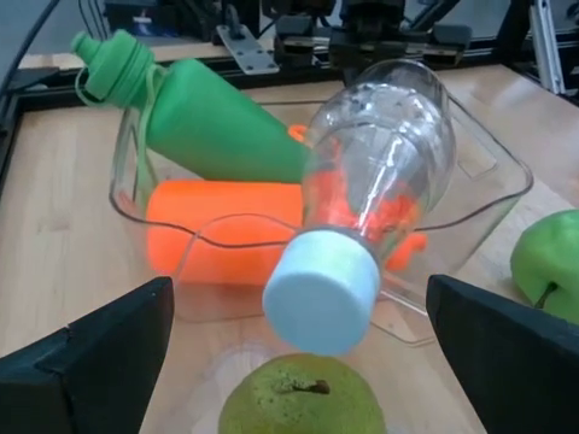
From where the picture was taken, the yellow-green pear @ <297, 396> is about six inches away.
